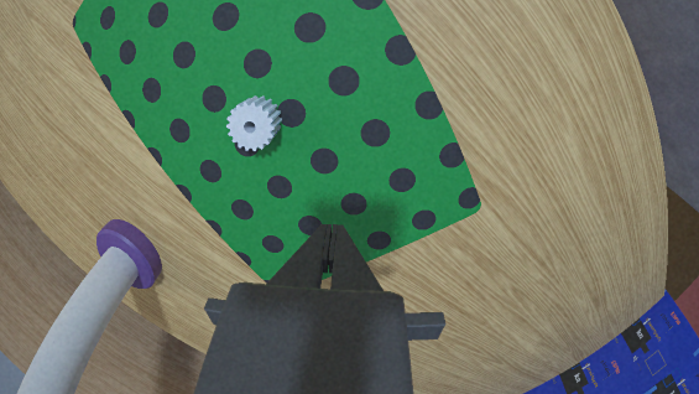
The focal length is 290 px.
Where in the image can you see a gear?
(261,120)

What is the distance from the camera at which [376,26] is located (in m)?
0.157

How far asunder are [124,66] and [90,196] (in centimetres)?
16.7

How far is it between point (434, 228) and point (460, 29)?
0.517 ft

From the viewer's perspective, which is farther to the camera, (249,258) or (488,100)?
(249,258)

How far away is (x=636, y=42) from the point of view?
11.07 inches

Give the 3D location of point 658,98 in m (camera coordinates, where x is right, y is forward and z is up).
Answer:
(0.631, 0.311, 0.209)

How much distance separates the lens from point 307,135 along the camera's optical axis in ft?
0.645

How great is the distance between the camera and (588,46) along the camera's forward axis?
5.77 inches

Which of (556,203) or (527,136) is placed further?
(556,203)

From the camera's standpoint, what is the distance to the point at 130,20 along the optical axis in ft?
0.481

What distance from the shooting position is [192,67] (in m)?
0.170

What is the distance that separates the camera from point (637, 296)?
310mm

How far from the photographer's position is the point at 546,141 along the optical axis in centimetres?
19.1

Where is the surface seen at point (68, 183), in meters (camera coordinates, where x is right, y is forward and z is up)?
(-0.337, 0.226, 0.018)

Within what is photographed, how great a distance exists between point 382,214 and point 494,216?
10.0cm

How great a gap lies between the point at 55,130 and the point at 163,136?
17.9cm

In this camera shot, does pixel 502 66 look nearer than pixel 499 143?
Yes
